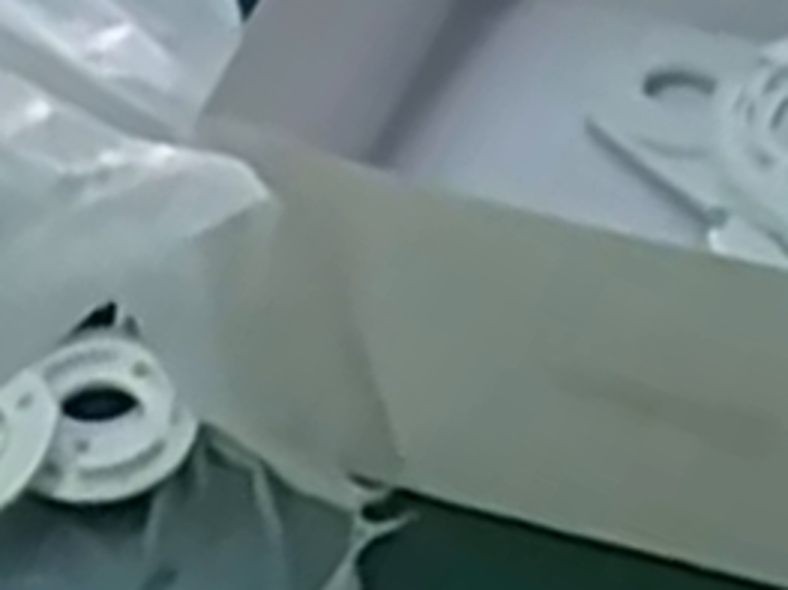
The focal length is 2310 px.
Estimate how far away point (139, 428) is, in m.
0.510
